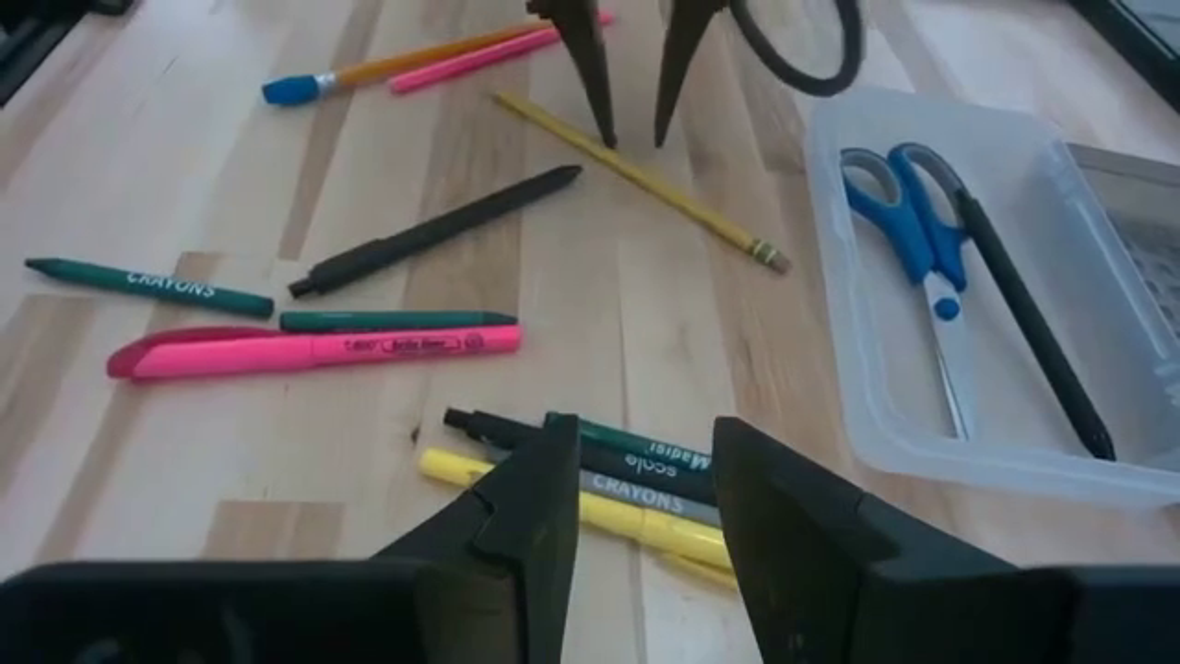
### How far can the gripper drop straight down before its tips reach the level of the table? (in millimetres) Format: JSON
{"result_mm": 101}

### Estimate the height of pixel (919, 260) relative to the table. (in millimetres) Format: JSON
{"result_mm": 16}

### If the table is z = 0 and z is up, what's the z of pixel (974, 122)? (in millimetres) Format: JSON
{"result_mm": 35}

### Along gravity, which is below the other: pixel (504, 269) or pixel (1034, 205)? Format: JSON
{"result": "pixel (504, 269)"}

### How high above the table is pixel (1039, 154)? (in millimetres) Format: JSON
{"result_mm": 32}

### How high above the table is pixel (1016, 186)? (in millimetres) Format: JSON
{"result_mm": 17}

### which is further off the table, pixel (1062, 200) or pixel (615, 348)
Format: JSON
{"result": "pixel (1062, 200)"}

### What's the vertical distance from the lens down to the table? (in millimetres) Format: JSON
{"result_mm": 198}

